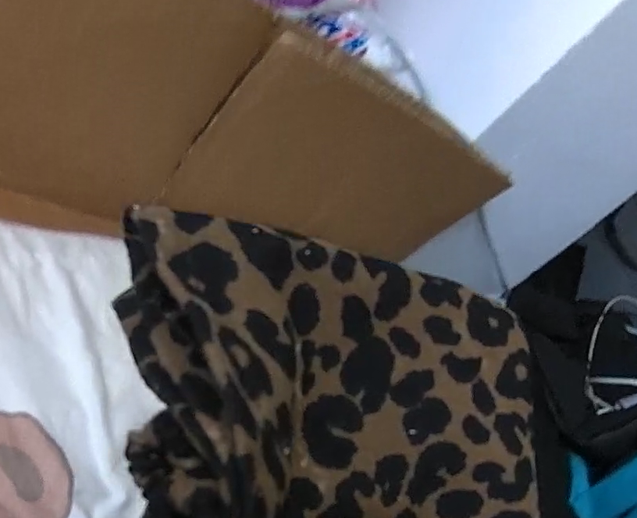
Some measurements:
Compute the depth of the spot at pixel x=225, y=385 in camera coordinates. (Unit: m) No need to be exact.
0.12 m

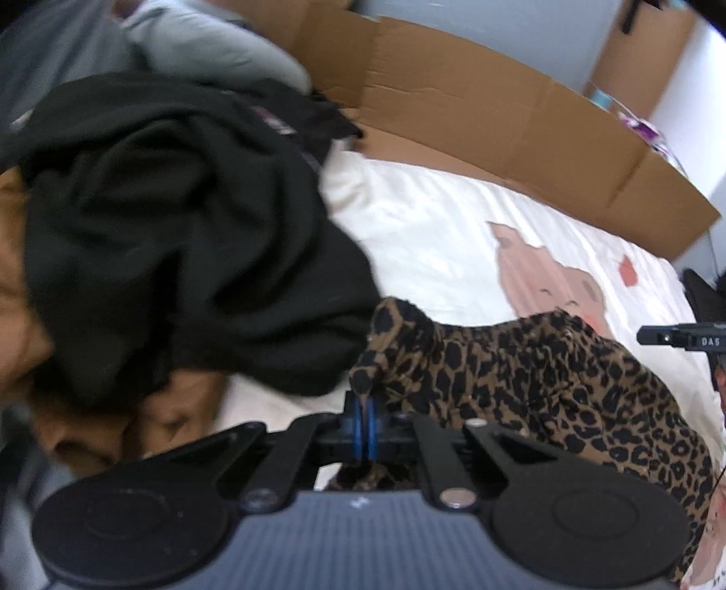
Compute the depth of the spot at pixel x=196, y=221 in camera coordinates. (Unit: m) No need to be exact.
0.18 m

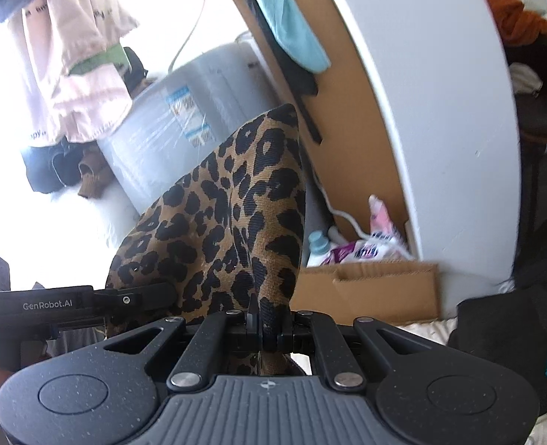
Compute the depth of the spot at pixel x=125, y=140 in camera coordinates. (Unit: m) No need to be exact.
0.64 m

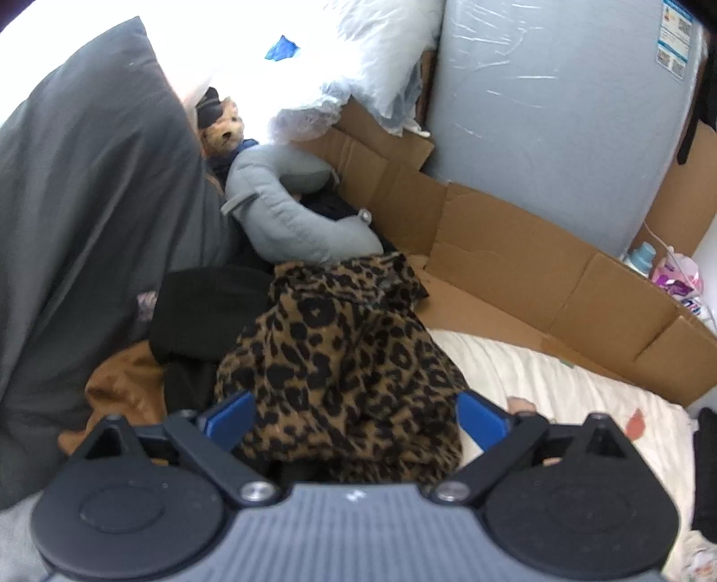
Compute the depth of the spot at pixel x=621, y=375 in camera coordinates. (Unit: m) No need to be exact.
0.56 m

